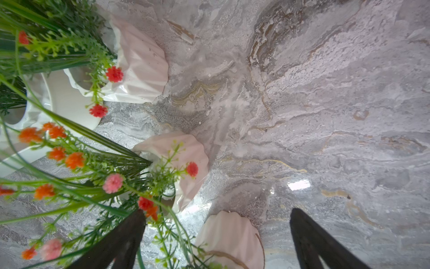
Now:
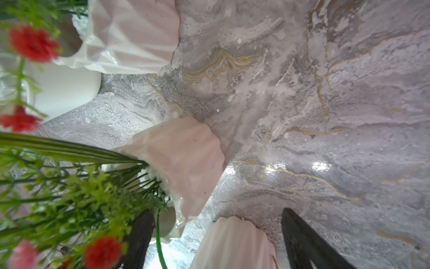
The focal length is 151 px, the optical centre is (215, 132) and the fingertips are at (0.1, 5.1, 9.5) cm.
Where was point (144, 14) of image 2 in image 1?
[147, 62]
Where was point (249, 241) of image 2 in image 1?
[235, 230]
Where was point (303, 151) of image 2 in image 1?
[262, 142]
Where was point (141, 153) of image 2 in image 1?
[148, 148]
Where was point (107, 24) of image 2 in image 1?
[126, 68]
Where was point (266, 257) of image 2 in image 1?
[251, 241]
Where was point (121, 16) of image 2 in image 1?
[134, 64]
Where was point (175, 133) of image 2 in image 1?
[170, 138]
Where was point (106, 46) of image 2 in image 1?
[123, 81]
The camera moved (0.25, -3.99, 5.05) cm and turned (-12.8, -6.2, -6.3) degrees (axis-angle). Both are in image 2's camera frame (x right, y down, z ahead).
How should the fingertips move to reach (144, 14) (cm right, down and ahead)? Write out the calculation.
Match in image 1: (147, 62)
Lens distortion: small
With the camera's turn undone = (147, 62) rotated by (12.8, 6.2, 6.3) degrees = (168, 12)
Disparity in x = 168 − 144 = 24 px
Pixels from centre = 168 − 215 = -47 px
Depth = (focal length × move right − pixels from centre × move ahead) / disparity = (151 × 0.25 − (-47) × 5.05) / 24 = (37.75 − (-237.35)) / 24 = 275.1 / 24 = 11.5 cm
Right of the camera ≈ -5.4 cm
Down from the camera ≈ -8.4 cm
From the fingertips = (right, down, depth) − fingertips = (-5.4, -8.4, 11.5) − (0.1, 5.1, 9.5) = (-5.5, -13.5, 2.0) cm
Between the fingers? no
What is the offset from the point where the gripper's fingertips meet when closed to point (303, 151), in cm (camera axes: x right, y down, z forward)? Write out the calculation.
Match in image 1: (262, 142)
Lens distortion: small
With the camera's turn undone = (262, 142) rotated by (12.8, 6.2, 6.3) degrees = (281, 114)
Disparity in y = 114 − 151 = -37 px
Pixels from centre = 114 − 132 = -18 px
Depth = (focal length × move down − pixels from centre × move ahead) / disparity = (151 × (-3.99) − (-18) × 5.05) / (-37) = (-602.49 − (-90.9)) / (-37) = -511.59 / (-37) = 13.8 cm
Right of the camera = (x − centre x) × depth / focal length = (303 − 215) × 13.8 / 151 = 8.0 cm
Down from the camera = (y − centre y) × depth / focal length = (151 − 132) × 13.8 / 151 = 1.7 cm
From the fingertips = (right, down, depth) − fingertips = (8.0, 1.7, 13.8) − (0.1, 5.1, 9.5) = (7.9, -3.4, 4.3) cm
Between the fingers? no
